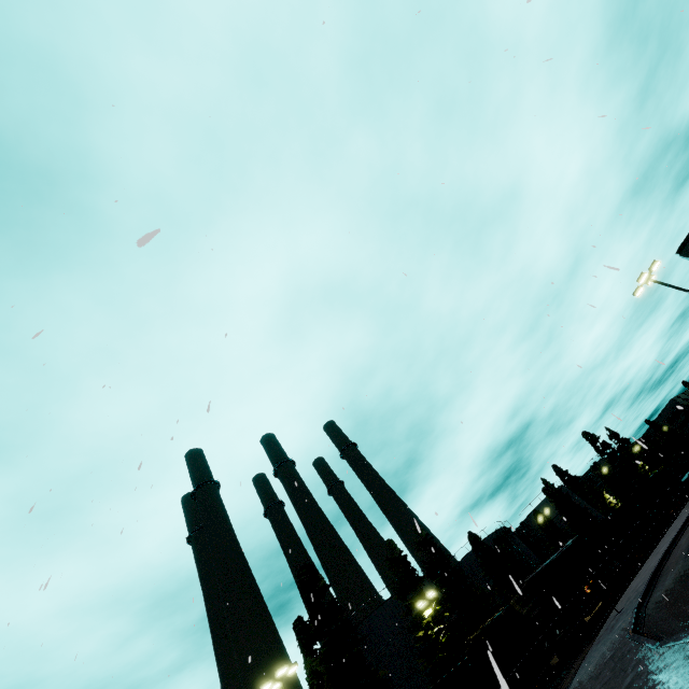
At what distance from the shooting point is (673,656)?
32.4 feet

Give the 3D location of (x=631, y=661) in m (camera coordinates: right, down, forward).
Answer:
(10.80, 11.94, 12.97)

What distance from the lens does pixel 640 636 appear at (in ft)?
47.4

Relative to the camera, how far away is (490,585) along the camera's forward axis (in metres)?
48.1

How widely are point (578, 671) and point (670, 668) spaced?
1614cm

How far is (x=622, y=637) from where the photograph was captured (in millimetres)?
17250

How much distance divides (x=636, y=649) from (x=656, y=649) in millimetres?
2808

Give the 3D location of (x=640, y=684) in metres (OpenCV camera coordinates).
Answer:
(8.97, 10.31, 10.45)

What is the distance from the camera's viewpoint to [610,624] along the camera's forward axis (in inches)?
906

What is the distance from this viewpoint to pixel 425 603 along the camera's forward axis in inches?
1335

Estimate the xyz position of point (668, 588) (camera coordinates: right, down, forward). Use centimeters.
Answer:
(1775, 1338, 1891)

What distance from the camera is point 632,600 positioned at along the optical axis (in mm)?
23109

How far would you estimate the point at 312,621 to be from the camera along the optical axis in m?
33.8

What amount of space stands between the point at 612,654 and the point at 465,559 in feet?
127

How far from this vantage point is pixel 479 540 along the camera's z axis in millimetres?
47500

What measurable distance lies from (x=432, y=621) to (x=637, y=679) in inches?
1039
